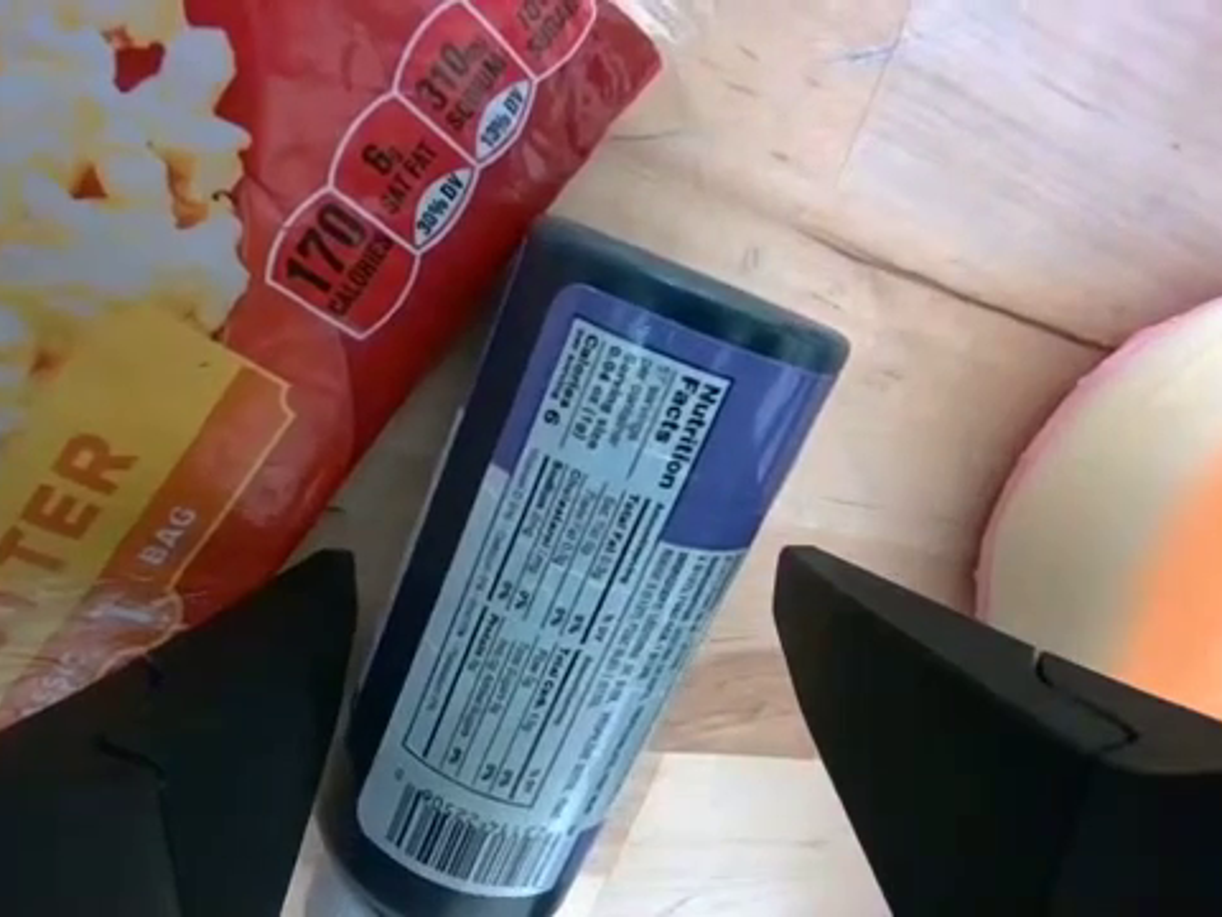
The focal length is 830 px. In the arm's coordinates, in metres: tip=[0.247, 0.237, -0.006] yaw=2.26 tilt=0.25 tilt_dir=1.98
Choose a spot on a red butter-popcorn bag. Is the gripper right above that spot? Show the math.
Red butter-popcorn bag: at (75, 306)
Going straight down, the gripper lands at: (585, 591)
Gap right in the image: about -0.053 m
Gap up in the image: about 0.042 m
Image right, in the arm's axes = (cos(yaw), sin(yaw)) = (cos(2.26), sin(2.26)) = (-0.636, 0.772)
Image up, in the arm's axes = (-sin(yaw), cos(yaw)) = (-0.772, -0.636)
Move = gap right * image right + gap up * image up = -0.053 * (-0.636, 0.772) + 0.042 * (-0.772, -0.636) = (0.001, -0.068) m
Goal = tip + move = (0.247, 0.237) + (0.001, -0.068) = (0.248, 0.169) m
Distance to move = sqrt(0.001^2 + (-0.068)^2) = 0.068 m
Lined up (within 0.02 m)? 0.068 >= 0.02, so no
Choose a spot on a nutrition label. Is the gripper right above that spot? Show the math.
Nutrition label: at (571, 584)
Going straight down, the gripper lands at: (585, 591)
Gap right in the image: about -0.010 m
Gap up in the image: about 0.017 m
Image right, in the arm's axes = (cos(yaw), sin(yaw)) = (cos(2.26), sin(2.26)) = (-0.636, 0.772)
Image up, in the arm's axes = (-sin(yaw), cos(yaw)) = (-0.772, -0.636)
Move = gap right * image right + gap up * image up = -0.010 * (-0.636, 0.772) + 0.017 * (-0.772, -0.636) = (-0.007, -0.019) m
Goal = tip + move = (0.247, 0.237) + (-0.007, -0.019) = (0.240, 0.218) m
Distance to move = sqrt((-0.007)^2 + (-0.019)^2) = 0.02025 m
Lined up (within 0.02 m)? 0.02025 >= 0.02, so no
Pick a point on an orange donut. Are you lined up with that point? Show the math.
Orange donut: at (1182, 533)
Going straight down, the gripper lands at: (585, 591)
Gap right in the image: about 0.078 m
Gap up in the image: about 0.007 m
Image right, in the arm's axes = (cos(yaw), sin(yaw)) = (cos(2.26), sin(2.26)) = (-0.636, 0.772)
Image up, in the arm's axes = (-sin(yaw), cos(yaw)) = (-0.772, -0.636)
Move = gap right * image right + gap up * image up = 0.078 * (-0.636, 0.772) + 0.007 * (-0.772, -0.636) = (-0.055, 0.056) m
Goal = tip + move = (0.247, 0.237) + (-0.055, 0.056) = (0.192, 0.293) m
Distance to move = sqrt((-0.055)^2 + 0.056^2) = 0.078 m
Lined up (within 0.02 m)? 0.078 >= 0.02, so no
